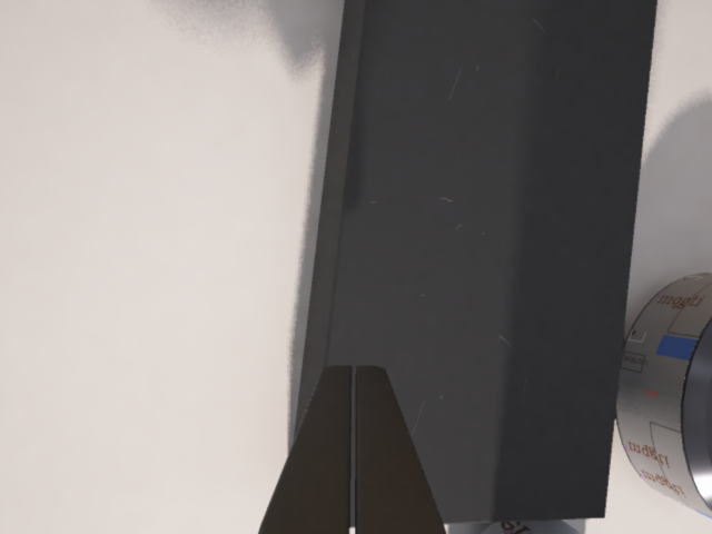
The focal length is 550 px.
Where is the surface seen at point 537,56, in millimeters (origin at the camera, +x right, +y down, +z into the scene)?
(52, -60, 157)

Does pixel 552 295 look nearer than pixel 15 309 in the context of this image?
No

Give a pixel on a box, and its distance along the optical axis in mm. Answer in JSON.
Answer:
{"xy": [485, 238], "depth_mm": 152}

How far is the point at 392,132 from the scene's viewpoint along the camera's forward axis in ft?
0.47

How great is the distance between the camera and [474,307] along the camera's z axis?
0.496 feet

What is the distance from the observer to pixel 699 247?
208 mm

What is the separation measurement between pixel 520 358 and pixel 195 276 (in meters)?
0.09

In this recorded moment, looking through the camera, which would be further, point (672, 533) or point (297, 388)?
point (672, 533)

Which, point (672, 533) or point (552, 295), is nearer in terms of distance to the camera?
point (552, 295)

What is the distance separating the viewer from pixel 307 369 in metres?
0.15

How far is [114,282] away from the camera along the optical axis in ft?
0.47

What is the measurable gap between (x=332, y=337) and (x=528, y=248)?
62 millimetres

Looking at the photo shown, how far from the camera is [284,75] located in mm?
156

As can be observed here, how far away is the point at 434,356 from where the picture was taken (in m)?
0.15

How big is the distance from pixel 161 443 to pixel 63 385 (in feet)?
0.10

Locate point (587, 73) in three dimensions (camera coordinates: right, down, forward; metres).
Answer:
(0.068, -0.057, 0.162)

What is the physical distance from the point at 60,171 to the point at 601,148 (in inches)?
5.90

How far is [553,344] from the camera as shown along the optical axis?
0.16 metres
